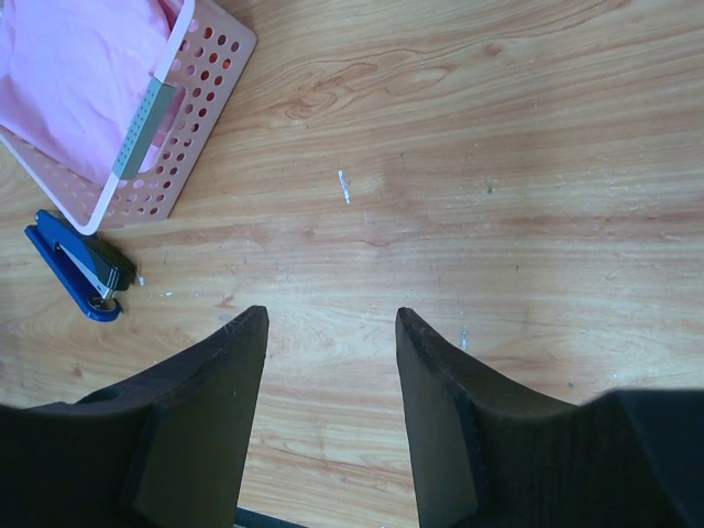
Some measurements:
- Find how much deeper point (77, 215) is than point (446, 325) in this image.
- Point (77, 215) is 48mm farther back.
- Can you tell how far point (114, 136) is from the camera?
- Maybe 371mm.
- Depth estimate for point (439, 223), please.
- The depth is 300mm.
